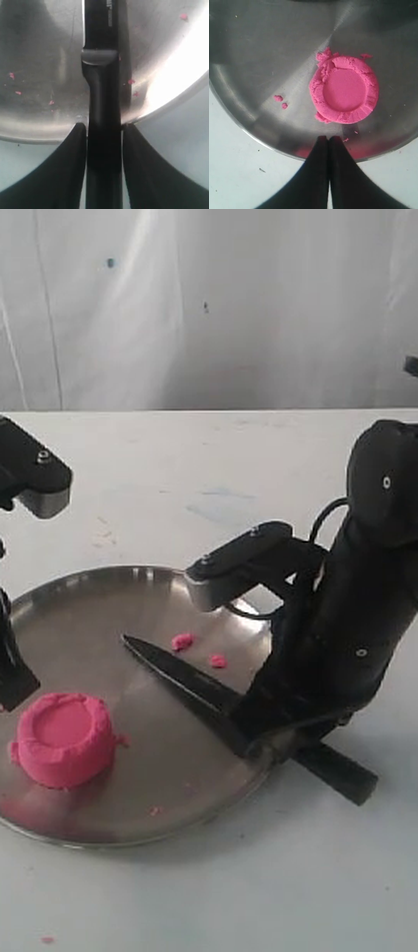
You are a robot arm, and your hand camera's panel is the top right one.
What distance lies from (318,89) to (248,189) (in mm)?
140

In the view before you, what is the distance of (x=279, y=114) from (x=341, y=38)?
101mm

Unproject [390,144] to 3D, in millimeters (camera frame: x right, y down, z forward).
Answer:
(76, 39, 211)

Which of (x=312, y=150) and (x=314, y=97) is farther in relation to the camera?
(x=314, y=97)

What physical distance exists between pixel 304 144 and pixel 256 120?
2.19 inches

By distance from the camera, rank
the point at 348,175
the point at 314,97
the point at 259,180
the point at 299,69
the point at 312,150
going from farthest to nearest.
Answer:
the point at 259,180
the point at 299,69
the point at 314,97
the point at 312,150
the point at 348,175

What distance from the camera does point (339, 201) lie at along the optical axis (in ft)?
0.21

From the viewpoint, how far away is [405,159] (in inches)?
8.70

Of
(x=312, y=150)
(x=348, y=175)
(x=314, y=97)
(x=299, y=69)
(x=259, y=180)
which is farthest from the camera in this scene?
(x=259, y=180)

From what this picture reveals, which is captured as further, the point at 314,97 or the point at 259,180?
the point at 259,180

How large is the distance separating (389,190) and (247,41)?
0.697ft

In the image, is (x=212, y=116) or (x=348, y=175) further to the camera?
(x=212, y=116)

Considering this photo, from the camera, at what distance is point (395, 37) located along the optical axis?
0.20 meters

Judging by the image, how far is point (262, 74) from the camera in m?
0.22

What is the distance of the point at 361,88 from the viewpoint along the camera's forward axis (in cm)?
19.1

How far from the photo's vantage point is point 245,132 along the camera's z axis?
22.7cm

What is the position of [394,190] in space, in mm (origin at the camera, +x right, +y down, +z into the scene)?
(85, 89, 227)

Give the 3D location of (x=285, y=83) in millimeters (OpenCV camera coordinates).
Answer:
(-29, -21, 221)

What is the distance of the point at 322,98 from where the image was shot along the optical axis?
19.3cm

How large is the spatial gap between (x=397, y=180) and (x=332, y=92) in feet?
0.39

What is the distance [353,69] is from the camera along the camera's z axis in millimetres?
189

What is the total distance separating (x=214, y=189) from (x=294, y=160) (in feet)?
0.32

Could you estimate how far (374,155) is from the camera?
211 millimetres
